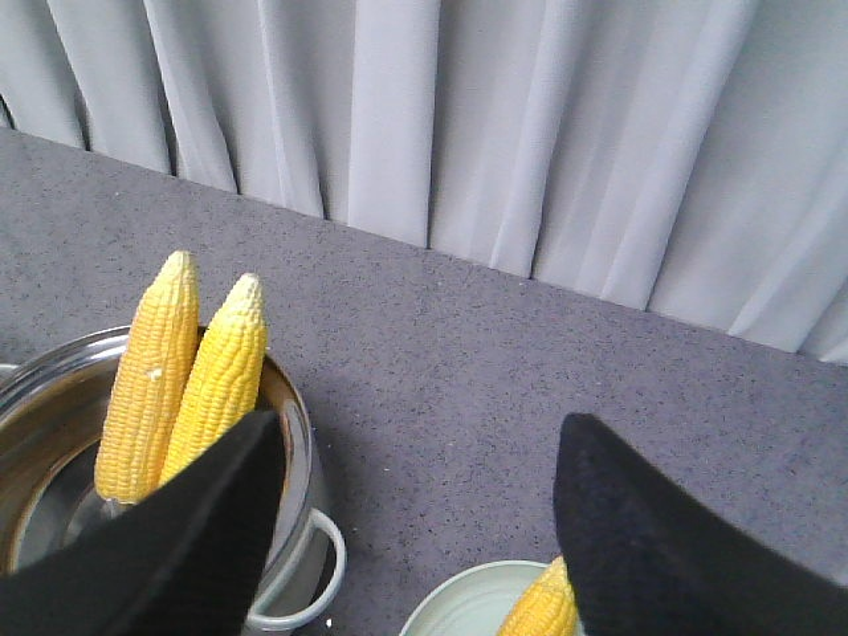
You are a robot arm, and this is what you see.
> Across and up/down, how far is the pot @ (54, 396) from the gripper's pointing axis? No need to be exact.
26 centimetres to the left and 16 centimetres down
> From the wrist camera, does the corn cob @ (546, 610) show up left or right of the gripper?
Right
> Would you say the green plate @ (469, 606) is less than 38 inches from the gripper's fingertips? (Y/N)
Y
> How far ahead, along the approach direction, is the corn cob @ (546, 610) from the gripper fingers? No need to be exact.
24 centimetres
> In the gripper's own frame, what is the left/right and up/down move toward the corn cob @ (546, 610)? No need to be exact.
9 centimetres to the right and 29 centimetres down
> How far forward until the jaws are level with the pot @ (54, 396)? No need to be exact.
31 centimetres
